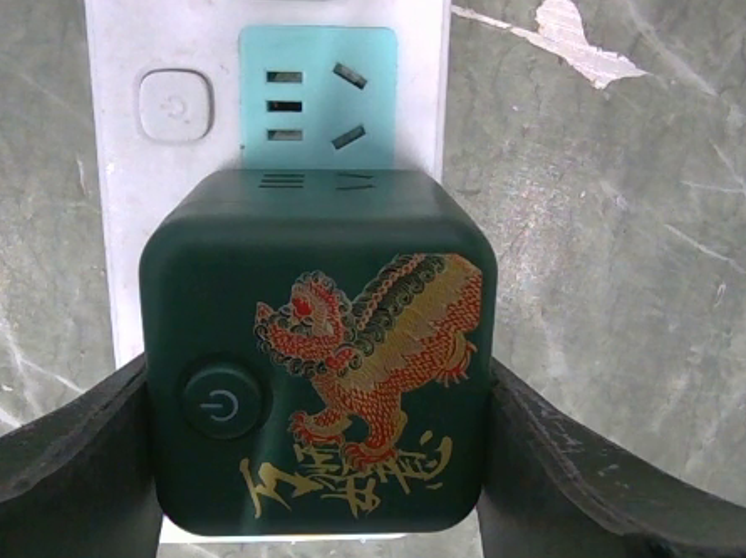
**To bring the orange dragon @ x=381, y=342 toward the power strip @ x=173, y=19, should the gripper drag it rightward in the image?**
no

**If this photo were printed on clear film and viewed from the front, would the power strip @ x=173, y=19 be on the left or right of the orange dragon @ x=381, y=342?**
left

